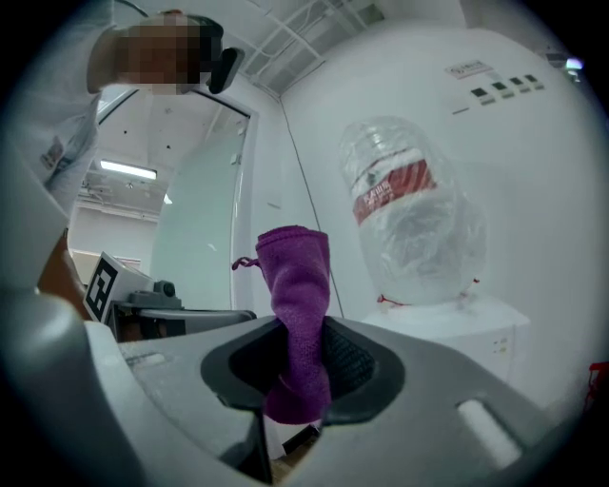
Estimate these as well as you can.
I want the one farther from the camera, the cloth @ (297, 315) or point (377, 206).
point (377, 206)
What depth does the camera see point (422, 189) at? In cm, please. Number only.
18.7
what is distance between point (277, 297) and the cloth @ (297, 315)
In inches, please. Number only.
0.8
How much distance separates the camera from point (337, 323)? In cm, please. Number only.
8.6
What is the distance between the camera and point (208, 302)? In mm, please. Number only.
569
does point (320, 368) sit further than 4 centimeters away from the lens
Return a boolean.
true
